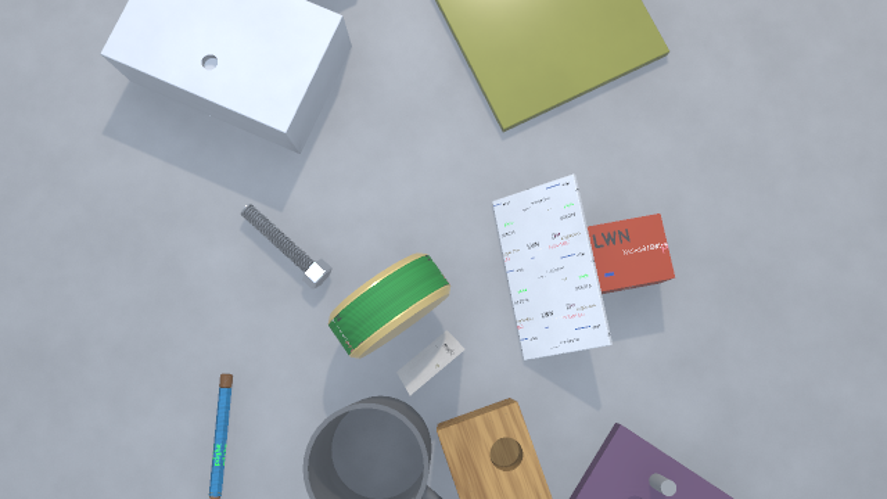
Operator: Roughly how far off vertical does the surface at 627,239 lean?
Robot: about 90 degrees
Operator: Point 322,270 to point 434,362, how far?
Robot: about 11cm
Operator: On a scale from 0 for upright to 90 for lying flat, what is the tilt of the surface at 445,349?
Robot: about 21 degrees
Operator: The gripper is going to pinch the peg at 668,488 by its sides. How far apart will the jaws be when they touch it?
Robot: about 1cm
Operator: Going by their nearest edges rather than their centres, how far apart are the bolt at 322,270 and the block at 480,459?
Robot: about 13cm
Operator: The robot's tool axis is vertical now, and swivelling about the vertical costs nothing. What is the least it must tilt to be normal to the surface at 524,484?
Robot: about 0 degrees
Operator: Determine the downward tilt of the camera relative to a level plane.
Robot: about 81 degrees
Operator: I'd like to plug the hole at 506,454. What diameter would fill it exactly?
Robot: about 2cm
